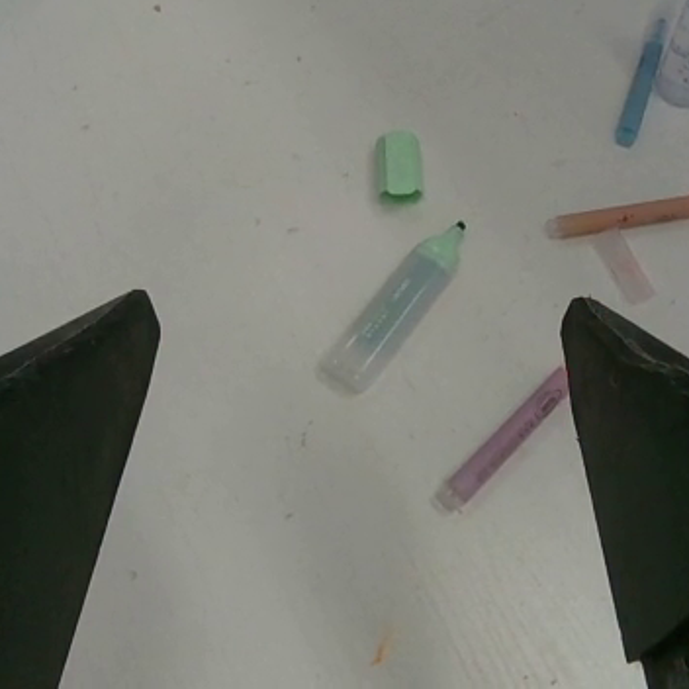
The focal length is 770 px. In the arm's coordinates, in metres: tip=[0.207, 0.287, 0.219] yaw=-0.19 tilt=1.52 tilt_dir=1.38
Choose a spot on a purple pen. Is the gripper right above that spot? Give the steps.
Purple pen: at (505, 439)
Going straight down, the gripper lands at: (374, 563)
Error right in the image ~ 0.057 m
Error up in the image ~ 0.049 m
Image right, in the arm's axes = (cos(yaw), sin(yaw)) = (cos(-0.19), sin(-0.19)) = (0.982, -0.189)
Image up, in the arm's axes = (-sin(yaw), cos(yaw)) = (0.189, 0.982)
Move = error right * image right + error up * image up = 0.057 * (0.982, -0.189) + 0.049 * (0.189, 0.982) = (0.065, 0.037) m
New position = tip + move = (0.207, 0.287) + (0.065, 0.037) = (0.272, 0.324) m
Length of the move = sqrt(0.065**2 + 0.037**2) = 0.075 m
Lined up (within 0.02 m)? 0.075 >= 0.02, so no
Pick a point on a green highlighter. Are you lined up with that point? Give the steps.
Green highlighter: at (394, 314)
Going straight down, the gripper lands at: (374, 563)
Error right in the image ~ 0.008 m
Error up in the image ~ 0.107 m
Image right, in the arm's axes = (cos(yaw), sin(yaw)) = (cos(-0.19), sin(-0.19)) = (0.982, -0.189)
Image up, in the arm's axes = (-sin(yaw), cos(yaw)) = (0.189, 0.982)
Move = error right * image right + error up * image up = 0.008 * (0.982, -0.189) + 0.107 * (0.189, 0.982) = (0.028, 0.104) m
New position = tip + move = (0.207, 0.287) + (0.028, 0.104) = (0.235, 0.391) m
Length of the move = sqrt(0.028**2 + 0.104**2) = 0.108 m
Lined up (within 0.02 m)? 0.108 >= 0.02, so no
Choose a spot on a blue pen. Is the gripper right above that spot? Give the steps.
Blue pen: at (639, 83)
Going straight down, the gripper lands at: (374, 563)
Error right in the image ~ 0.153 m
Error up in the image ~ 0.263 m
Image right, in the arm's axes = (cos(yaw), sin(yaw)) = (cos(-0.19), sin(-0.19)) = (0.982, -0.189)
Image up, in the arm's axes = (-sin(yaw), cos(yaw)) = (0.189, 0.982)
Move = error right * image right + error up * image up = 0.153 * (0.982, -0.189) + 0.263 * (0.189, 0.982) = (0.200, 0.229) m
New position = tip + move = (0.207, 0.287) + (0.200, 0.229) = (0.407, 0.516) m
Length of the move = sqrt(0.200**2 + 0.229**2) = 0.304 m
Lined up (within 0.02 m)? 0.304 >= 0.02, so no
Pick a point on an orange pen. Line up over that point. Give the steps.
Orange pen: at (654, 214)
Going straight down, the gripper lands at: (374, 563)
Error right in the image ~ 0.144 m
Error up in the image ~ 0.168 m
Image right, in the arm's axes = (cos(yaw), sin(yaw)) = (cos(-0.19), sin(-0.19)) = (0.982, -0.189)
Image up, in the arm's axes = (-sin(yaw), cos(yaw)) = (0.189, 0.982)
Move = error right * image right + error up * image up = 0.144 * (0.982, -0.189) + 0.168 * (0.189, 0.982) = (0.173, 0.138) m
New position = tip + move = (0.207, 0.287) + (0.173, 0.138) = (0.380, 0.425) m
Length of the move = sqrt(0.173**2 + 0.138**2) = 0.221 m
Lined up already (within 0.02 m)? 0.221 >= 0.02, so no
